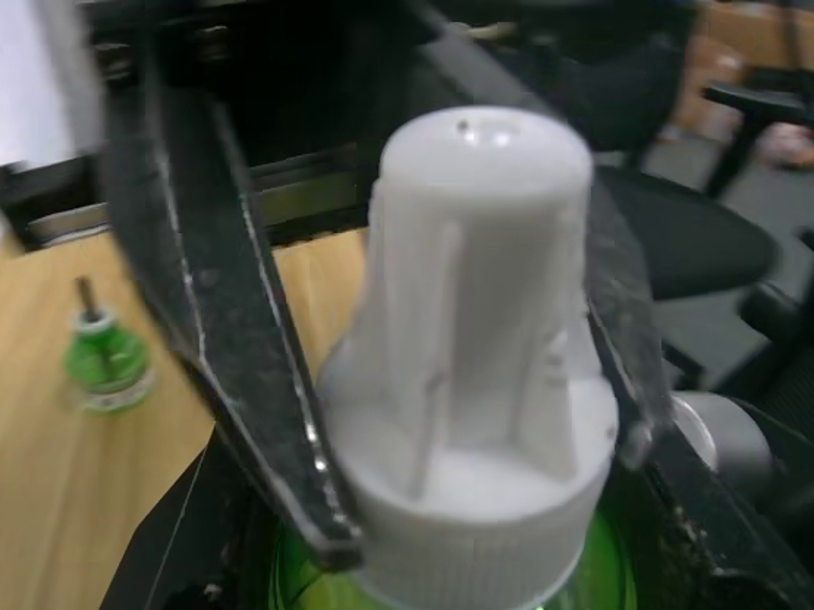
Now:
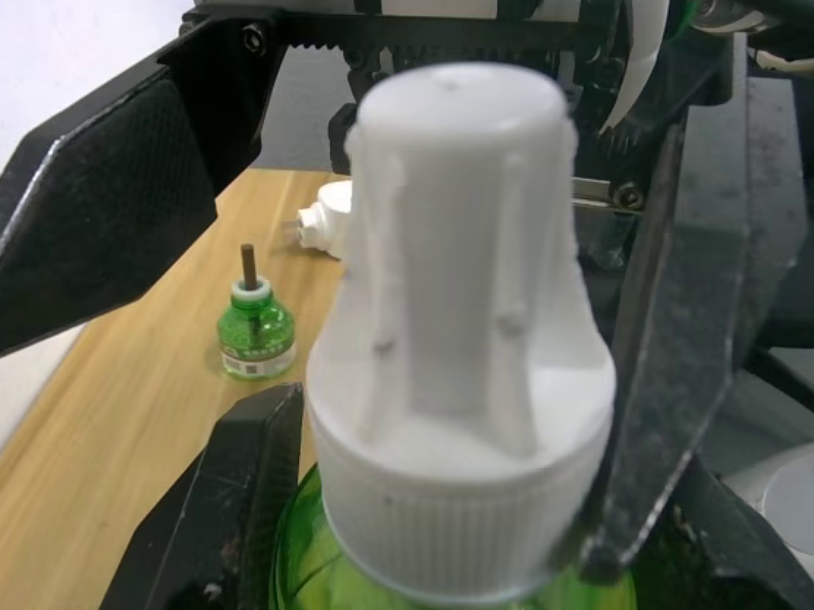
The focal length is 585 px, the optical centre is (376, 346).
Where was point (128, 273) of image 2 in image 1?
moved
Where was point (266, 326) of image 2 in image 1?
[116, 356]
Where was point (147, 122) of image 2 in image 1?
moved
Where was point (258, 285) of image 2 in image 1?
[102, 315]
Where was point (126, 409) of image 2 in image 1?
out of view
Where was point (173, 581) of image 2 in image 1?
on the gripper
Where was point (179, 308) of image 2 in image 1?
[24, 347]
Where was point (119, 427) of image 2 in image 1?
out of view
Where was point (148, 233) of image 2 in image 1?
moved
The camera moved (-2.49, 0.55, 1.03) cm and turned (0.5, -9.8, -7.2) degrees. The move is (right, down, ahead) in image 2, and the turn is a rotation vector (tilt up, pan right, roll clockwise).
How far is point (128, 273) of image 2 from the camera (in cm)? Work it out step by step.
Match in image 1: it moved, so can't triangulate
Estimated depth ≈ 8.5 cm
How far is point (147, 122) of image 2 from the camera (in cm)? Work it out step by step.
Match in image 1: it moved, so can't triangulate
Estimated depth ≈ 8.3 cm
